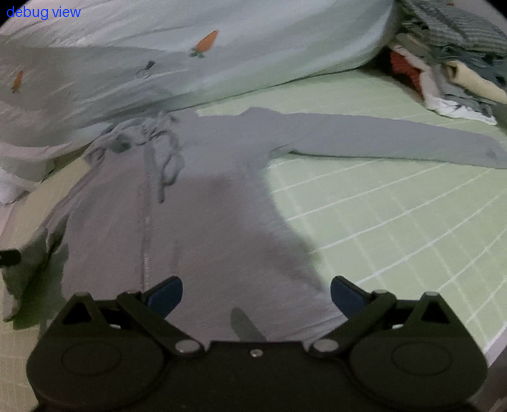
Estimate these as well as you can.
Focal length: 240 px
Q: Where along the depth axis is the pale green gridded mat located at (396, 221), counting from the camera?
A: Looking through the camera, the pale green gridded mat located at (396, 221) is about 224 millimetres away.
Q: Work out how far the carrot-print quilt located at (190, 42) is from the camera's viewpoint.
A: From where the picture was taken, the carrot-print quilt located at (190, 42) is about 346 millimetres away.
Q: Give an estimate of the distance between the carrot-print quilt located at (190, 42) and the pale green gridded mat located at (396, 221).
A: The direct distance between the carrot-print quilt located at (190, 42) and the pale green gridded mat located at (396, 221) works out to 461 millimetres.
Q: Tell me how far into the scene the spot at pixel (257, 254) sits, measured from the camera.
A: From the lens, the spot at pixel (257, 254) is about 227 millimetres away.
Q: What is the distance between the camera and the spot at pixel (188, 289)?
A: The spot at pixel (188, 289) sits 214 millimetres from the camera.
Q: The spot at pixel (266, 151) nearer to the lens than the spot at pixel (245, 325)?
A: No.
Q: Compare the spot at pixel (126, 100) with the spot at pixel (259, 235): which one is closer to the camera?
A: Weighing the spot at pixel (126, 100) against the spot at pixel (259, 235) for camera distance, the nearer is the spot at pixel (259, 235).
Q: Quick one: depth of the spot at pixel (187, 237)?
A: The scene depth at the spot at pixel (187, 237) is 251 millimetres.
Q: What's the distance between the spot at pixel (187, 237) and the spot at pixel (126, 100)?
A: The actual distance between the spot at pixel (187, 237) and the spot at pixel (126, 100) is close to 387 millimetres.
